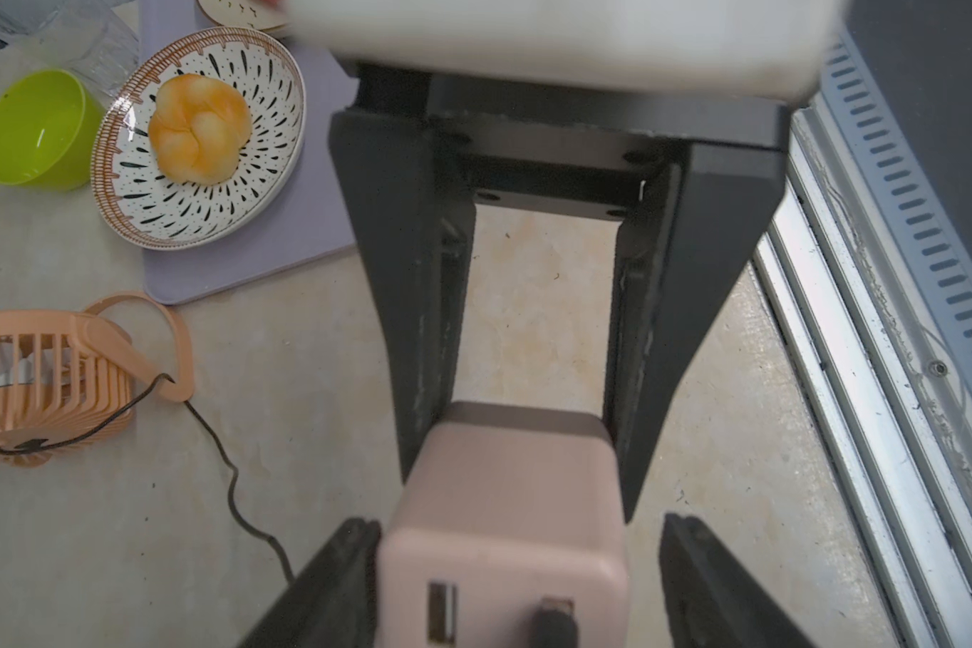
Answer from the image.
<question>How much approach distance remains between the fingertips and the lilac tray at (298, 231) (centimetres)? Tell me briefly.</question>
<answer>Roughly 31.0cm ahead of the tips.</answer>
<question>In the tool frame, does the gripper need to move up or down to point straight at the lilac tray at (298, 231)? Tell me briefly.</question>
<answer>It's down in the gripper's frame.</answer>
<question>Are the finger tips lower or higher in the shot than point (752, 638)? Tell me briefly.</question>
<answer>The finger tips are higher in the shot.</answer>
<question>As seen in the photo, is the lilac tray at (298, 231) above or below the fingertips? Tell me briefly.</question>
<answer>The lilac tray at (298, 231) appears above the fingertips in the photo.</answer>
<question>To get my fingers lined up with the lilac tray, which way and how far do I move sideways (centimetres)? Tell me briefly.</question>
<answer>17.6cm to the left.</answer>
